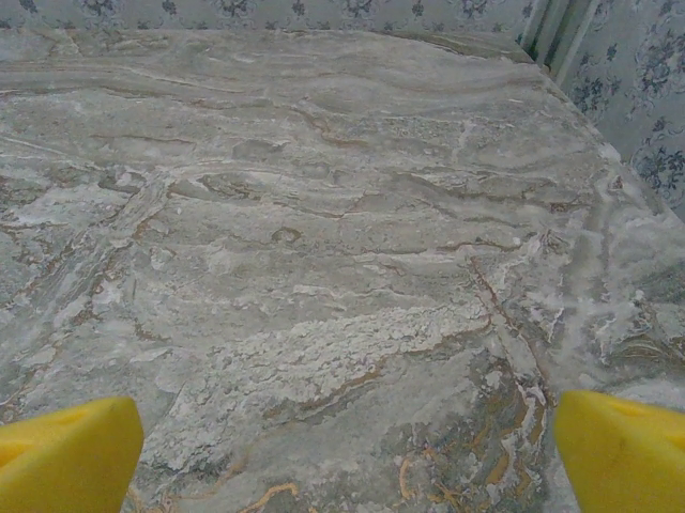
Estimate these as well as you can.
whats closer to the camera the spot at pixel (273, 281) or the spot at pixel (245, 372)
Answer: The spot at pixel (245, 372)
Of the spot at pixel (654, 354) and the spot at pixel (404, 66), which one is farther from the camera?
Answer: The spot at pixel (404, 66)
The spot at pixel (26, 436) — depth (cm)?
Answer: 7.3 centimeters
need distance the spot at pixel (501, 442) to the spot at pixel (245, 372)
Use cm.
Answer: 10.0 centimeters
I need to know: is the spot at pixel (501, 442) nearer the camera than the spot at pixel (389, 276) is? True or false?
Answer: True
